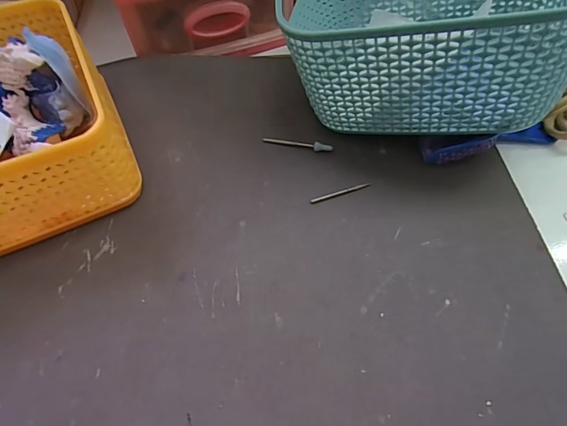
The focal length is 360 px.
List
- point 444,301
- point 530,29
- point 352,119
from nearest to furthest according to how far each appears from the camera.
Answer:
point 530,29 → point 444,301 → point 352,119

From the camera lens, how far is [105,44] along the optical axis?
13.47 inches

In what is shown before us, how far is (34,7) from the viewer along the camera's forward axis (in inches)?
9.30

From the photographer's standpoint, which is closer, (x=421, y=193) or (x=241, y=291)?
(x=241, y=291)

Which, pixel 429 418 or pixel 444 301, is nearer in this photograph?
pixel 429 418

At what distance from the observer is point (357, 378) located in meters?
0.183

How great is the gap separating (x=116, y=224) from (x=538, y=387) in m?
0.250

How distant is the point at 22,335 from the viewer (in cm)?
19.3

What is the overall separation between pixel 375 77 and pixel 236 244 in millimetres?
124

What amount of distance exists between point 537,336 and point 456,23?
16.5 centimetres

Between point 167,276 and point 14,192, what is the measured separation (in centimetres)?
8.5

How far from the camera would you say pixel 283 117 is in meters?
0.272

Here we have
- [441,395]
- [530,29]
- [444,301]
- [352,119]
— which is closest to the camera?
[530,29]

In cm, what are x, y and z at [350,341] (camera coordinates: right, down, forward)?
(3.6, 6.8, 19.2)

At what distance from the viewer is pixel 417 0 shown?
10.27 inches

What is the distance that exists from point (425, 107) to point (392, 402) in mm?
160

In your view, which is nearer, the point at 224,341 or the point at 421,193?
the point at 224,341

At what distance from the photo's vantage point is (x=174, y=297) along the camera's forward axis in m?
0.206

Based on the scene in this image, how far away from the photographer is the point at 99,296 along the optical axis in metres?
0.204

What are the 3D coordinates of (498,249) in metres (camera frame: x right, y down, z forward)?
(0.131, 0.022, 0.216)

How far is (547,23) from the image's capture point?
152 millimetres

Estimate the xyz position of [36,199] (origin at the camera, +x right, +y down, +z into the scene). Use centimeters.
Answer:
(-12.9, -0.7, 19.5)

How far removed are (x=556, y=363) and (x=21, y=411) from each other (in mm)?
263
